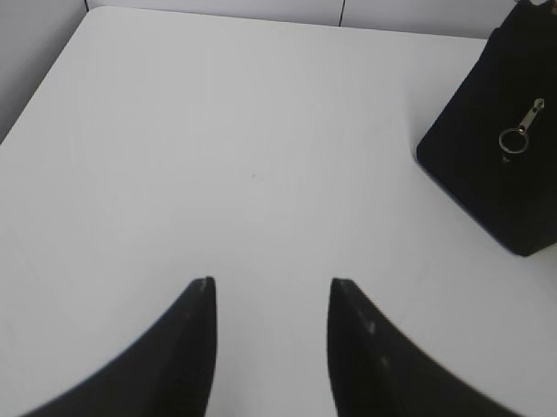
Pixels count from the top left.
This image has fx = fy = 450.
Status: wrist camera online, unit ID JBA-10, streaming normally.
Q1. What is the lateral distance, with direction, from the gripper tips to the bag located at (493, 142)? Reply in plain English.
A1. The sideways correction needed to align the end effector with the bag located at (493, 142) is 20.7cm right.

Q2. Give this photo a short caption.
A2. Gripper over a nearly empty white table

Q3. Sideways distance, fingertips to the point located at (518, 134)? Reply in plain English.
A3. To line the gripper up with the point located at (518, 134), it needs to move 22.1cm right.

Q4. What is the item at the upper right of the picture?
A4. A black pouch or case with a metal pull

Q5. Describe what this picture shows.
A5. Two dark gripper fingers point over a white tabletop, with a black item bearing a small metal ring-shaped piece at the upper right.

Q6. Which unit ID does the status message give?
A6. The unit ID is JBA-10.

